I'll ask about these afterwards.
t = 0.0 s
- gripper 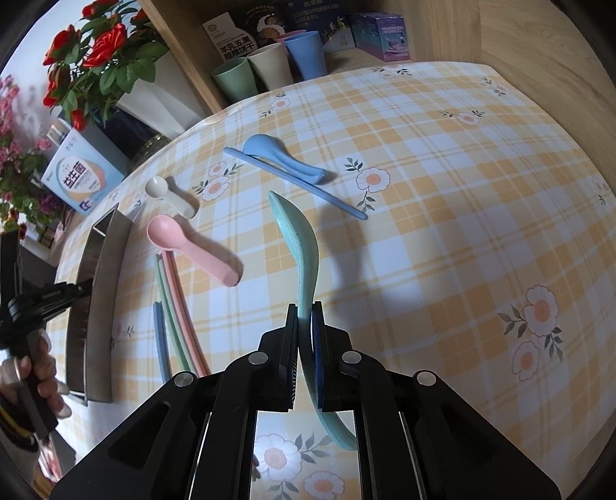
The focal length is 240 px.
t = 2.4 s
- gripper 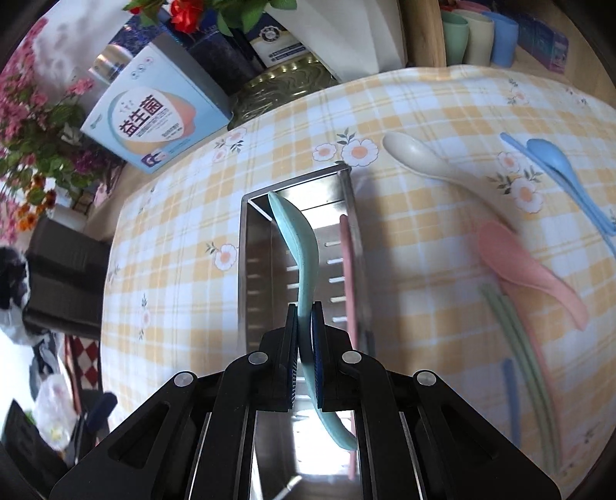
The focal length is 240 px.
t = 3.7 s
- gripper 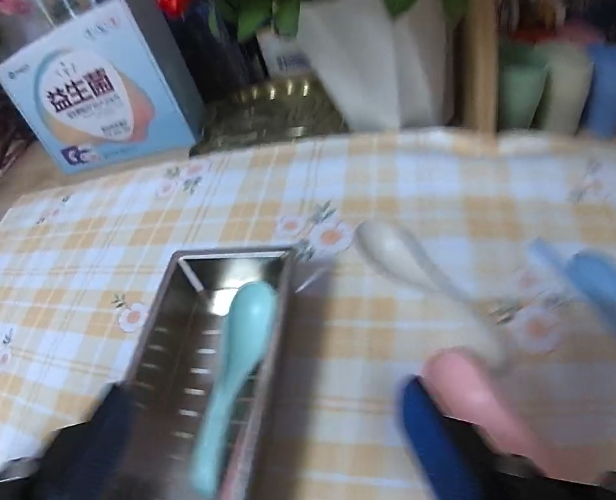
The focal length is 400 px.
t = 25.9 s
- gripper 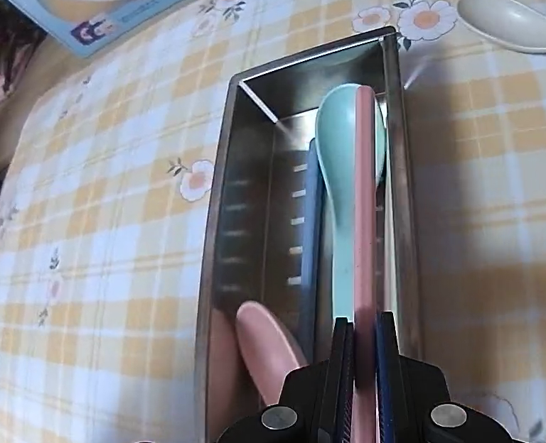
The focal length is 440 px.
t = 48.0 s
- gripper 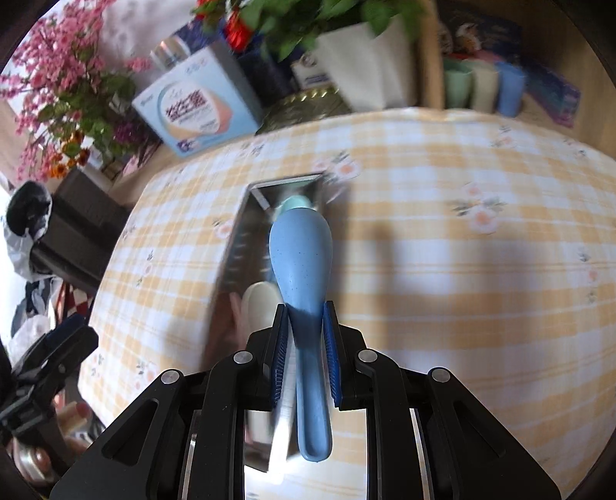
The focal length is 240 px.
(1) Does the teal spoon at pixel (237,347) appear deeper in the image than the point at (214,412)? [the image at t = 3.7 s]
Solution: yes
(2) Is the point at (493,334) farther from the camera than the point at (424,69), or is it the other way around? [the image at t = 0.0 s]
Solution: the point at (424,69)
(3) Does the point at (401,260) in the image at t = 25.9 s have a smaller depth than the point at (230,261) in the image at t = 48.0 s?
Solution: yes
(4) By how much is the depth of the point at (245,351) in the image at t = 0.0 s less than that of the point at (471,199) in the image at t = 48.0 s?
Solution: 50 millimeters
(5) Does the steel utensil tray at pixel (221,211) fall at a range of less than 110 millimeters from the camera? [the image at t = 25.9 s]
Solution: no
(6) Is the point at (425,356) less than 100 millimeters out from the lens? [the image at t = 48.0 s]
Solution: no
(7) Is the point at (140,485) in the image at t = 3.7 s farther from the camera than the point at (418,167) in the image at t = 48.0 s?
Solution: no
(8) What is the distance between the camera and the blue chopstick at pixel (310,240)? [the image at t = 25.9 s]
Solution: 214 millimeters
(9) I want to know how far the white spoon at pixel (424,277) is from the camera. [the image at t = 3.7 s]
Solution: 275 millimeters
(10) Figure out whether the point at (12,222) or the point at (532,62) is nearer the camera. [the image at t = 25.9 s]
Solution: the point at (532,62)
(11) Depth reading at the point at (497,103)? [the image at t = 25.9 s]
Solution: 194 millimeters
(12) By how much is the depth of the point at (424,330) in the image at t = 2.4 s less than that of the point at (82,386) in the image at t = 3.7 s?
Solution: 120 millimeters
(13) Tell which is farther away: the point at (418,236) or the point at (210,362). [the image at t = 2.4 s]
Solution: the point at (210,362)
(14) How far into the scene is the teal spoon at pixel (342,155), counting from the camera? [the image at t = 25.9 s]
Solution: 211 millimeters
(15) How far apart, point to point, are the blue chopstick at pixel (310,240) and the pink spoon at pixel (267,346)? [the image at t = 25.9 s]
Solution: 58 millimeters
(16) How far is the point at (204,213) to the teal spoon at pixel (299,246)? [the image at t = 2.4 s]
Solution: 210 millimeters
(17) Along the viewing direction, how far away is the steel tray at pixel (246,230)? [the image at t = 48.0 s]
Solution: 259 millimeters
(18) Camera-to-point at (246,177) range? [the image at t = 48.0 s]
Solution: 352 millimeters
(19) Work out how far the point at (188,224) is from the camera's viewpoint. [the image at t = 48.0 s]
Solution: 348 millimeters
